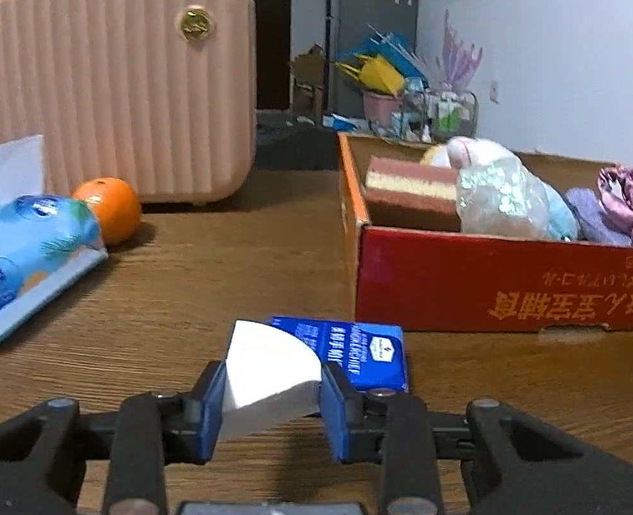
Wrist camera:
Find a wooden table. Give the pixel, then the depth in centimetres. Answer "None" if you can't see it. Answer: (162,290), 33.1 cm
Find a small blue tissue pack and give the pixel. Answer "None" if you can't see it. Answer: (366,355)
Find the distance between the spot at pixel (97,510) and the camera. Answer: That's 16.7 cm.
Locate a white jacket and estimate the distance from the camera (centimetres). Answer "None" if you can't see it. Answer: None
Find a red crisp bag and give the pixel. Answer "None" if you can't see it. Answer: None
Where in the image can you see a blue soft tissue pack? Answer "None" if you can't see it. Answer: (4,263)
Quick one: depth of the white wedge-shaped sponge? Answer "None" if you can't see it. Answer: Somewhere near 14.4 cm.
